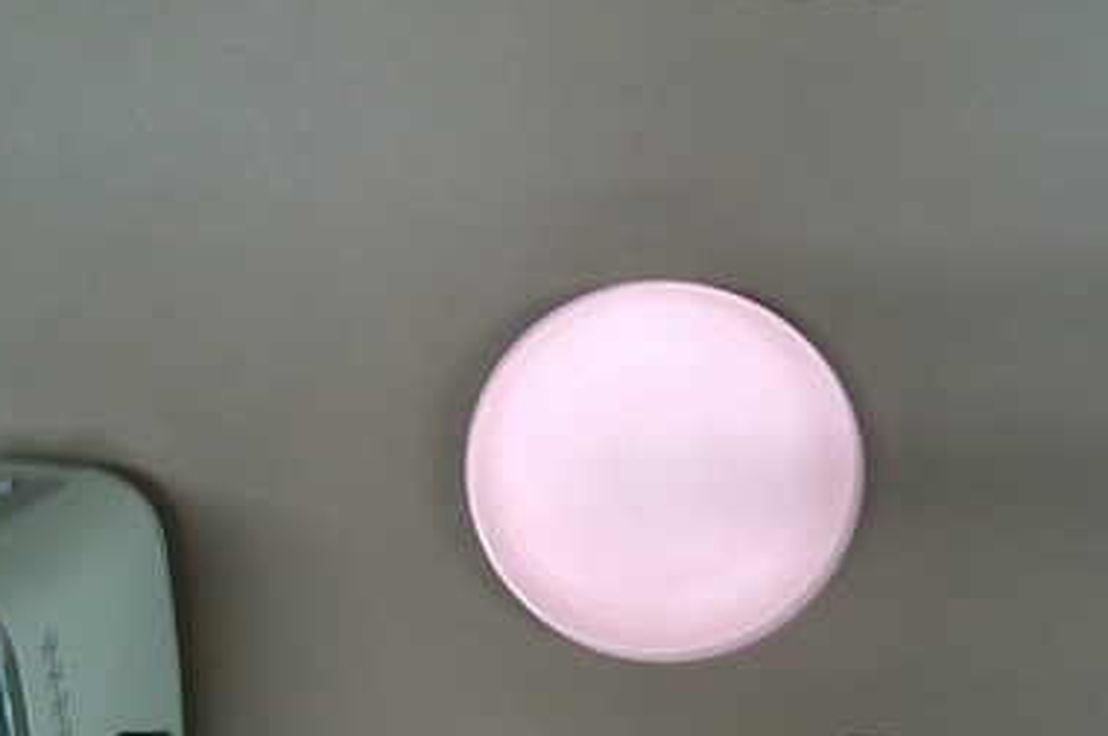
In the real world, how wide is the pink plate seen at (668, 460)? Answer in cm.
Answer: 20.1
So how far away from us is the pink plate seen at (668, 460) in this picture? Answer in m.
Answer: 0.591
